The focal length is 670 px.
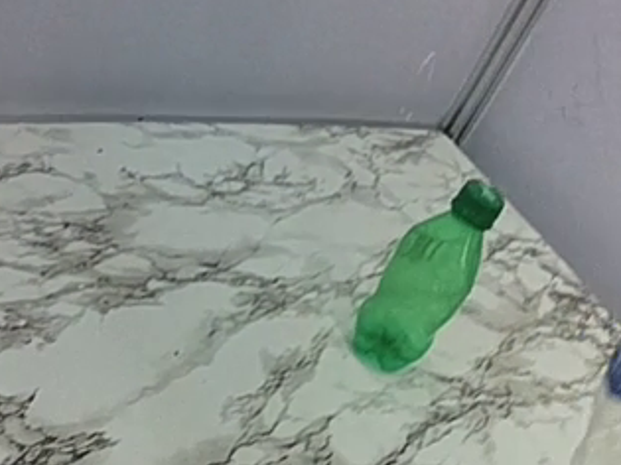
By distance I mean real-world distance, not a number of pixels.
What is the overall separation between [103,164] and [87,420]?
255mm

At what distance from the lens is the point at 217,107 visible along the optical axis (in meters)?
0.70

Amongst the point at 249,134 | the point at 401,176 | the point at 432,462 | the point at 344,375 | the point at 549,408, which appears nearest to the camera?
the point at 432,462

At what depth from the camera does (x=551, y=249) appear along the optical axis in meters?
0.75

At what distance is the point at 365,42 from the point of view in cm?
73.9

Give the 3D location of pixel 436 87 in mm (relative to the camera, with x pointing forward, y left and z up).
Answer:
(855, -166, 191)

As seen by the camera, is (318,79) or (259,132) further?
(318,79)

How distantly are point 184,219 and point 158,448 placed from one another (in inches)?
8.49

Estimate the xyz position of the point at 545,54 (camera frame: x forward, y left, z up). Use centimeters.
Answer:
(81.1, -30.4, 23.3)

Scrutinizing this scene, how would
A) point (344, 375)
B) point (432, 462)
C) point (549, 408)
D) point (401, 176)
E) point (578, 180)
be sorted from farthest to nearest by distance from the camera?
point (578, 180) > point (401, 176) > point (549, 408) > point (344, 375) > point (432, 462)

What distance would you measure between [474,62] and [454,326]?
1.414 ft

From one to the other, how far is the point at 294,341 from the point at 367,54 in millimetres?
398

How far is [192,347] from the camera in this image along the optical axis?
0.45 meters

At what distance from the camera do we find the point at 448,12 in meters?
0.77

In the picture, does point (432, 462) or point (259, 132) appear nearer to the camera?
point (432, 462)

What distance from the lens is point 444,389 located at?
19.94 inches

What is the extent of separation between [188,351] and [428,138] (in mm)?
506

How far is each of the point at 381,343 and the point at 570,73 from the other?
49.8 cm

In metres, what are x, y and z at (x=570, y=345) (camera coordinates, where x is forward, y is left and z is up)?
(0.614, -0.255, -0.112)

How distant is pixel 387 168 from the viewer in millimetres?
737

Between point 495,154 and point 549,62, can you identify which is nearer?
point 549,62

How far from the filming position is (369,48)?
2.452 feet

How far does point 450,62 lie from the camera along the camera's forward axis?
32.81 inches
